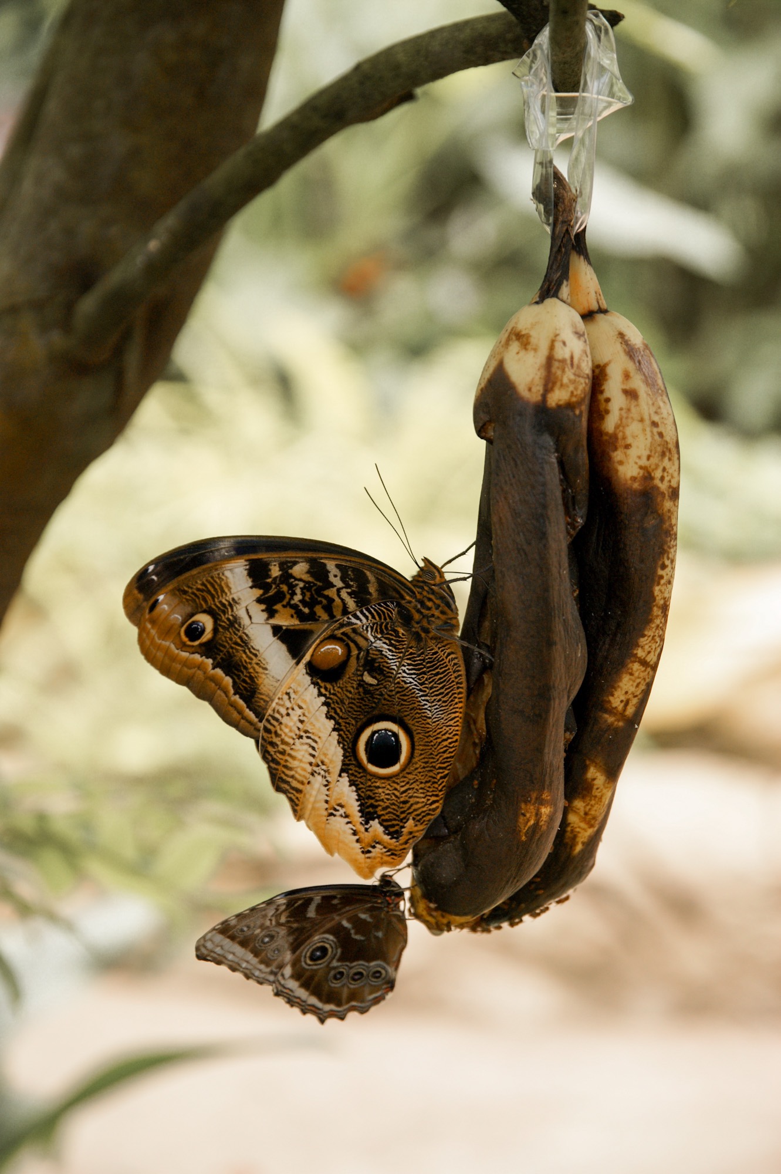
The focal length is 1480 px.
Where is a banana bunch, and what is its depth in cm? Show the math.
Pixel: (601, 583)
Edges: (513, 924), (565, 184)
Size in the image = sqrt((565 - 513)^2 + (924 - 184)^2) = 742 px
Physical size ≈ 17.2 cm
Depth = focal length * physical size / size in the image = 1480 * 17.2 / 742 = 34.3 cm
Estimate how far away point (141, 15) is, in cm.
43.3
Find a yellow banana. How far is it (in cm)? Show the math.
Pixel: (615, 581)
Edges: (572, 886), (582, 233)
Size in the image = sqrt((582 - 572)^2 + (886 - 233)^2) = 653 px
Physical size ≈ 15.3 cm
Depth = focal length * physical size / size in the image = 1480 * 15.3 / 653 = 34.7 cm
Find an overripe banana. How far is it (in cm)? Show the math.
Pixel: (519, 611)
Edges: (483, 911), (565, 195)
Size in the image = sqrt((565 - 483)^2 + (911 - 195)^2) = 721 px
Physical size ≈ 16.1 cm
Depth = focal length * physical size / size in the image = 1480 * 16.1 / 721 = 33.0 cm
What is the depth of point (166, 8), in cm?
43.2
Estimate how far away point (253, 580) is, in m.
0.39
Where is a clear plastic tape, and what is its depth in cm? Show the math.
Pixel: (570, 112)
Edges: (549, 225), (589, 12)
Size in the image = sqrt((589 - 549)^2 + (225 - 12)^2) = 217 px
Physical size ≈ 5.1 cm
Depth = focal length * physical size / size in the image = 1480 * 5.1 / 217 = 34.8 cm
